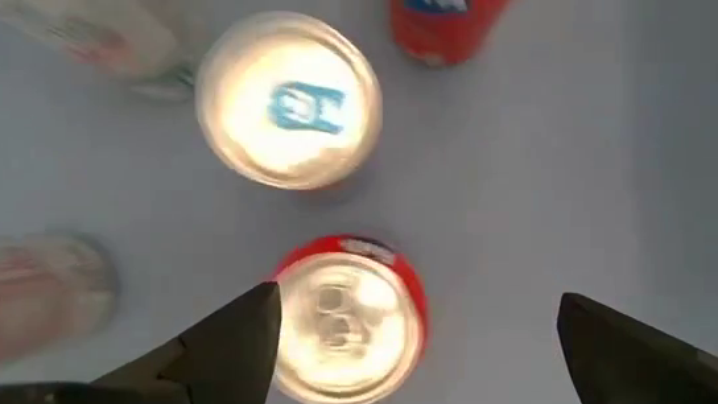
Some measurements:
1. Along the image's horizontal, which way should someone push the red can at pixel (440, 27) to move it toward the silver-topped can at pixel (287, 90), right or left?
left
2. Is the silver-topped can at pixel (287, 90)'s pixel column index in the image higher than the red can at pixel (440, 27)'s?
no
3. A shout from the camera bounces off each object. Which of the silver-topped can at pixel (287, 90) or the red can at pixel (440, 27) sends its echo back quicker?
the silver-topped can
